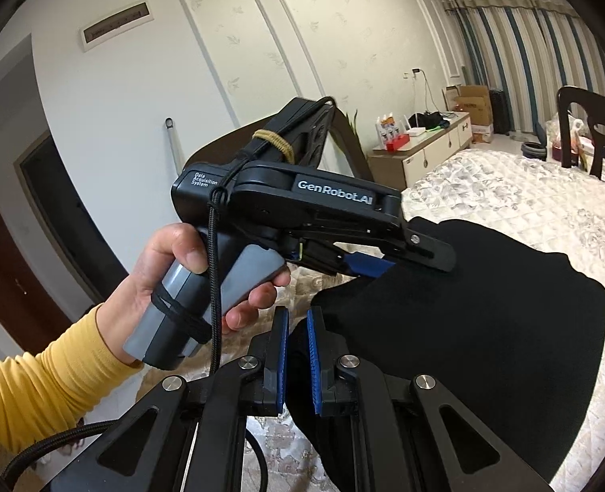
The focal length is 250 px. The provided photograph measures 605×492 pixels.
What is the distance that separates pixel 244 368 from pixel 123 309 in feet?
0.46

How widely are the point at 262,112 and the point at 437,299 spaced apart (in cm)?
133.4

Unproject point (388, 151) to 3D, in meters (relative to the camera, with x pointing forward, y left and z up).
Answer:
(1.523, -0.584, 0.642)

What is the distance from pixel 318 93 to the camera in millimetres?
1362

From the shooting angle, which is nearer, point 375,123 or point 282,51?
point 282,51

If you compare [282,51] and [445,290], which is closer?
[445,290]

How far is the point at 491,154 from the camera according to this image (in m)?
0.35

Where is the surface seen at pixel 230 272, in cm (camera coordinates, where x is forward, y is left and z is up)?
(14.7, 4.4, -1.6)

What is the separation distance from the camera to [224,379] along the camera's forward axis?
68 mm

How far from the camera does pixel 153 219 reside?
1011mm

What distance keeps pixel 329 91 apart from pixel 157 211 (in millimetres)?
1282

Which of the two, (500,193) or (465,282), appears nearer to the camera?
(465,282)

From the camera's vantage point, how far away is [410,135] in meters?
1.62

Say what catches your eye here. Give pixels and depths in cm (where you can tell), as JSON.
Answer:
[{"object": "pants", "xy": [477, 344]}, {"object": "low cabinet", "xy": [425, 147], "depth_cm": 154.3}]

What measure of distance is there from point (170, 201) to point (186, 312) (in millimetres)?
1083

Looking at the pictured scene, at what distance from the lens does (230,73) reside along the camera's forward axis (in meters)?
1.03

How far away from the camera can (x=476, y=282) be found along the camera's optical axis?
0.15 m

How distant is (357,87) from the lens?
151.9 cm
